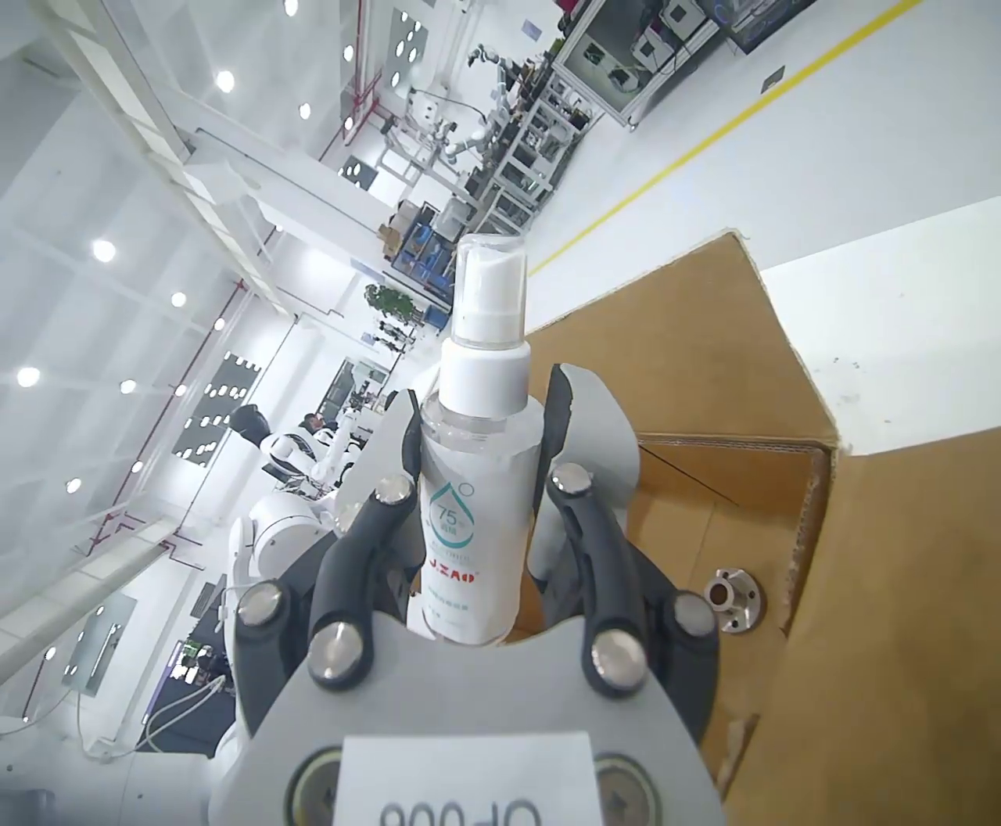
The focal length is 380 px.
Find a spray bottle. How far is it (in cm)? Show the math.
Position in the image: (481, 425)
Endpoints: (422, 438), (540, 442)
Apparent size = √((540 - 422)² + (442 - 438)²) = 118 px
Physical size ≈ 3.4 cm
Depth = focal length · physical size / apparent size = 380 · 3.4 / 118 = 10.9 cm
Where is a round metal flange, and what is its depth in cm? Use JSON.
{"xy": [731, 592], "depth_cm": 31.3}
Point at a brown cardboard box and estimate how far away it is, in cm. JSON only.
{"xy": [853, 709], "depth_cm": 11.1}
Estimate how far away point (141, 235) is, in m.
3.891
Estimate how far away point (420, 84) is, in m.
5.599
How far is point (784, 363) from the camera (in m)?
0.170
